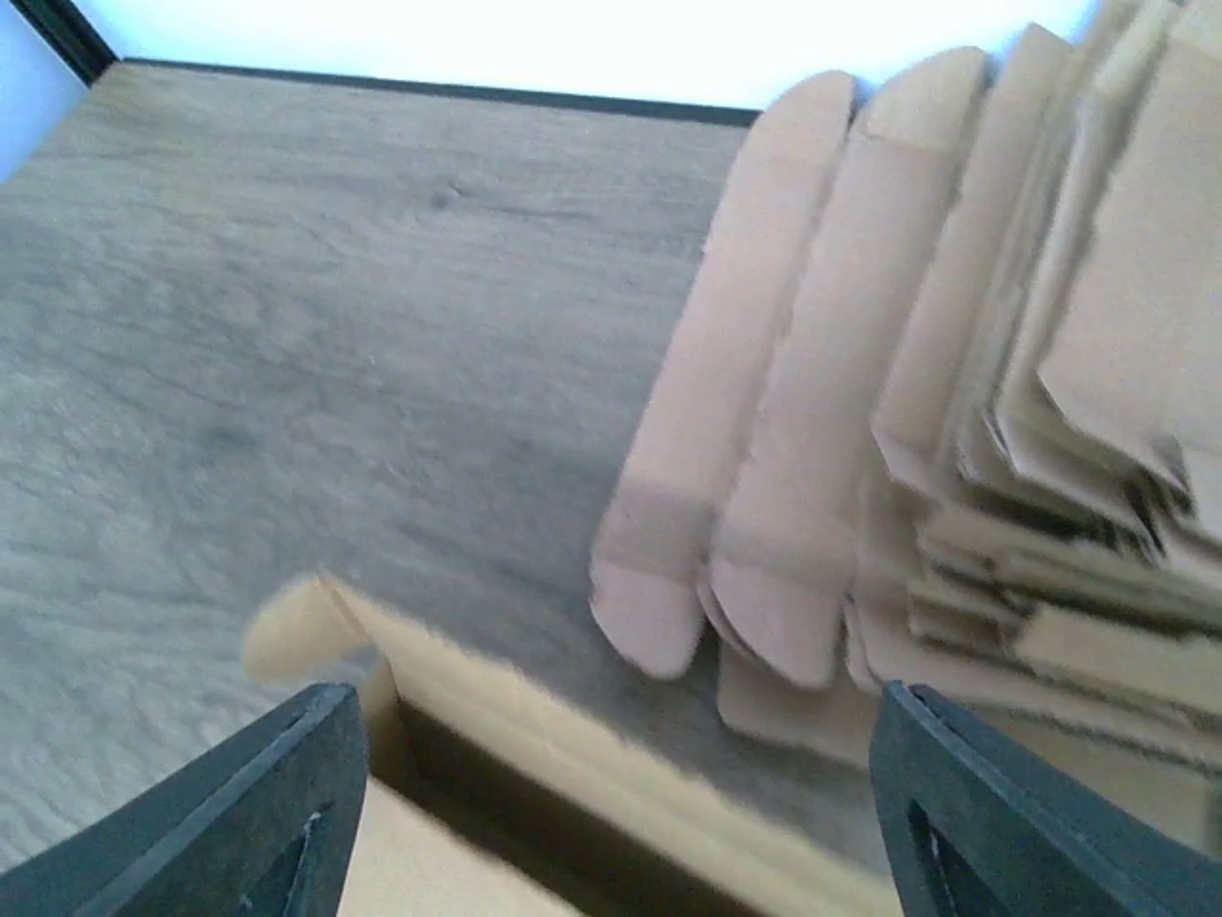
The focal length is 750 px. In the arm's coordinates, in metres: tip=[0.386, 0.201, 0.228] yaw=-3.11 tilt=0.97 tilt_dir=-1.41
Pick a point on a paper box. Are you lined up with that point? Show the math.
Paper box: pixel (545, 791)
Going straight down, the gripper lands at: (697, 807)
Error right in the image ≈ -0.059 m
Error up in the image ≈ 0.010 m
Image right, in the arm's axes = (cos(yaw), sin(yaw)) = (cos(-3.11), sin(-3.11)) = (-1.000, -0.032)
Image up, in the arm's axes = (-sin(yaw), cos(yaw)) = (0.032, -1.000)
Move = error right * image right + error up * image up = -0.059 * (-1.000, -0.032) + 0.010 * (0.032, -1.000) = (0.059, -0.008) m
Goal = tip + move = (0.386, 0.201) + (0.059, -0.008) = (0.445, 0.193) m
Length of the move = sqrt(0.059^2 + (-0.008)^2) = 0.060 m
Lined up (within 0.02 m)? 0.060 >= 0.02, so no
